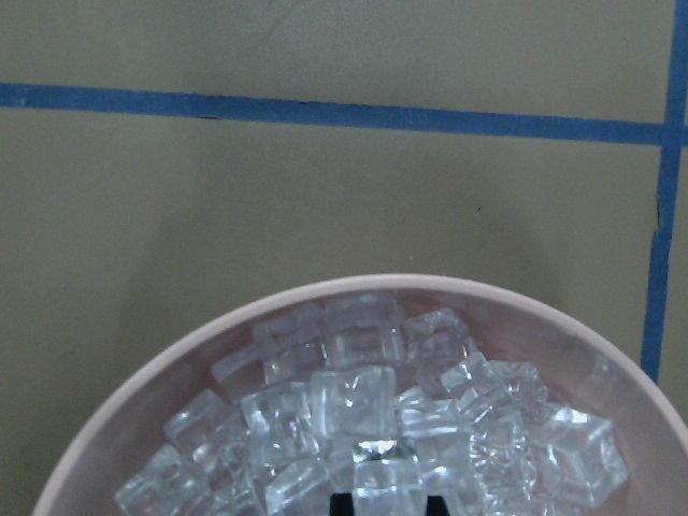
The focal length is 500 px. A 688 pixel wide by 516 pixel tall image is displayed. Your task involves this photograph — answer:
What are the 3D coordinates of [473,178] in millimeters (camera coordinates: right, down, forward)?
(58, -35, 226)

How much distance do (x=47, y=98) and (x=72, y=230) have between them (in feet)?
0.185

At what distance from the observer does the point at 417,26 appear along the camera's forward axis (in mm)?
218

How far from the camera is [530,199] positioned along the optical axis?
22.9 centimetres

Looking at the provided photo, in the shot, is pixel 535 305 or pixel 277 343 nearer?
pixel 535 305

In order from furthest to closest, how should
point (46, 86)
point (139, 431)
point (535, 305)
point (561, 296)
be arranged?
point (561, 296) → point (46, 86) → point (139, 431) → point (535, 305)

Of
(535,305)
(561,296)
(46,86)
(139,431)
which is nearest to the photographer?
(535,305)

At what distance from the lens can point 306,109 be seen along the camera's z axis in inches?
8.57

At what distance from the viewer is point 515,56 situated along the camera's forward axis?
0.730ft

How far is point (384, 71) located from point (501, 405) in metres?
0.146

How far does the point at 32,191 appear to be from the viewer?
213mm

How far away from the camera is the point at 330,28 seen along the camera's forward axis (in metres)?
0.216

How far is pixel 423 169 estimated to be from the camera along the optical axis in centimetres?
22.4

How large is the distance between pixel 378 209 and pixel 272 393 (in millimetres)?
97

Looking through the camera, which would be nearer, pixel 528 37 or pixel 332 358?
pixel 332 358

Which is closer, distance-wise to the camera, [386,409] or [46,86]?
[386,409]

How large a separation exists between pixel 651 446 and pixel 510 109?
0.146 metres

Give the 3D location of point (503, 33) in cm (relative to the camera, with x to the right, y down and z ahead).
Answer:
(7.1, -9.9, 22.1)

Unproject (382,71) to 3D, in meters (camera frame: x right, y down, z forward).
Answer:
(0.016, -0.081, 0.219)

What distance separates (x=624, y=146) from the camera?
230 millimetres

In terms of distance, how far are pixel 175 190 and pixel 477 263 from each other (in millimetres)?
139

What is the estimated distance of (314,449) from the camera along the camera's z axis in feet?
0.544

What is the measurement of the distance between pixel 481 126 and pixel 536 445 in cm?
13.5
